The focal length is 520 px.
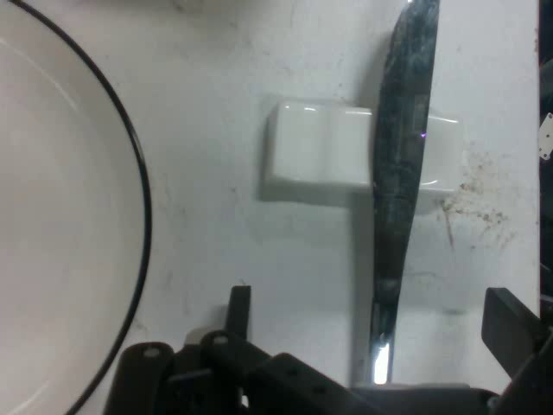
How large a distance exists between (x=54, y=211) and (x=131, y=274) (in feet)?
0.121

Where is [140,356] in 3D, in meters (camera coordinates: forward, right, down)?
(0.120, -0.031, 0.034)

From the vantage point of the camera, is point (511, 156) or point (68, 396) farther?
point (511, 156)

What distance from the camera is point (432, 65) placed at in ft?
0.613

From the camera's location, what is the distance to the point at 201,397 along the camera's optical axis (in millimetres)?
122

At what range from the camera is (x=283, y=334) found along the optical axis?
19.8 centimetres

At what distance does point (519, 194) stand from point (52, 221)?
0.180m

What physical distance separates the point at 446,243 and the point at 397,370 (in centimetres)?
5.2

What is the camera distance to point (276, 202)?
0.202m

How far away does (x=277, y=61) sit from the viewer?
0.207 meters

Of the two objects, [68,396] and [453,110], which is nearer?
[68,396]

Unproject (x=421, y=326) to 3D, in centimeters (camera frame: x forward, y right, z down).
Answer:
(20.2, 5.5, 4.6)

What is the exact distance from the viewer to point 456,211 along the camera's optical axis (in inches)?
8.12

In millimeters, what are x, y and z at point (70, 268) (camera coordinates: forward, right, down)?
(193, -76, 23)

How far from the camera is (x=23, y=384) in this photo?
0.188 meters

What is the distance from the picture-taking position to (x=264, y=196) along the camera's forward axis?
0.664 ft

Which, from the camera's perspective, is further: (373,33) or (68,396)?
(373,33)

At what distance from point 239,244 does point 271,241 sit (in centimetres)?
1.2

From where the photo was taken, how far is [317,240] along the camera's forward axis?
20.2cm

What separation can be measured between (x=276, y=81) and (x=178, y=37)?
42mm

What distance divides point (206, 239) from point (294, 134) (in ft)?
0.171
